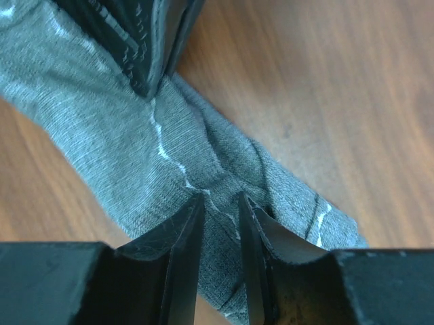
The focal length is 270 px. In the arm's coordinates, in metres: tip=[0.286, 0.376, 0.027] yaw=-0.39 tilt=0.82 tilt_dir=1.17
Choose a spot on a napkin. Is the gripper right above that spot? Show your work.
Napkin: at (102, 149)
Spot straight below the gripper: (219, 199)
Error right in the picture ≈ -0.059 m
Error up in the picture ≈ 0.028 m
Picture right, in the arm's axes = (cos(yaw), sin(yaw)) = (cos(-0.39), sin(-0.39)) = (0.925, -0.380)
Picture up, in the arm's axes = (-sin(yaw), cos(yaw)) = (0.380, 0.925)
Move = error right × picture right + error up × picture up = -0.059 × (0.925, -0.380) + 0.028 × (0.380, 0.925) = (-0.044, 0.048) m
New position = tip + move = (0.286, 0.376) + (-0.044, 0.048) = (0.242, 0.424) m
Length of the move = √((-0.044)² + 0.048²) = 0.065 m
Lined up (within 0.02 m)? 0.065 ≥ 0.02, so no
